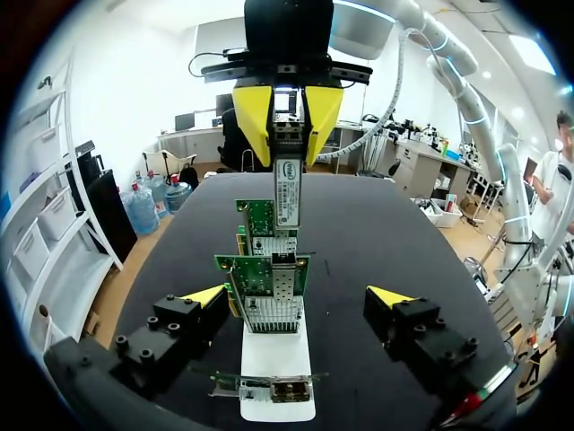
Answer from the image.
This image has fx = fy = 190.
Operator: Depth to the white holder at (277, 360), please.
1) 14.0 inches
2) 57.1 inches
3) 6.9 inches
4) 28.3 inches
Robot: 3
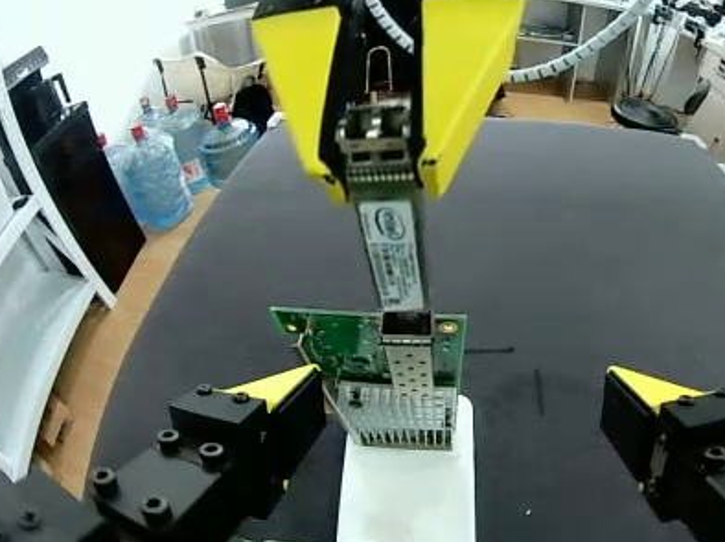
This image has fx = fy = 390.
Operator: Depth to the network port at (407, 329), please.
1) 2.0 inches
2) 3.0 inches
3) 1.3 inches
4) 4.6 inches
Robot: 4
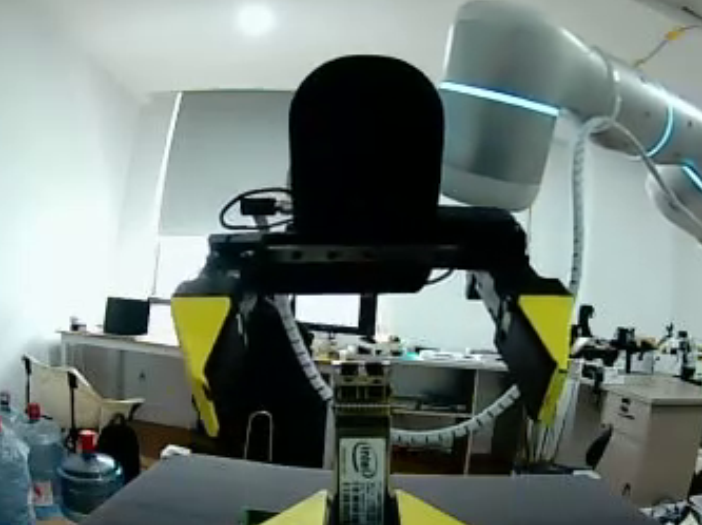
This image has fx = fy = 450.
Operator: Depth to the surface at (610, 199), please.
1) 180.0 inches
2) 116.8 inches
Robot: 2
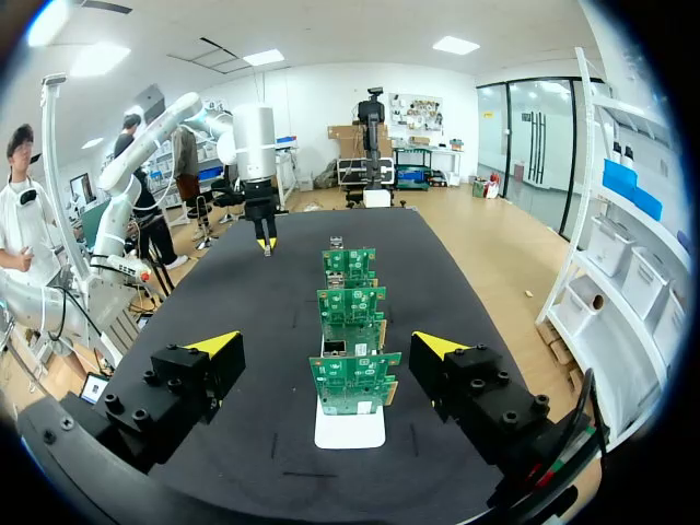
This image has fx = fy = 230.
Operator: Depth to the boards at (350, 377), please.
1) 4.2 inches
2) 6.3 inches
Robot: 2
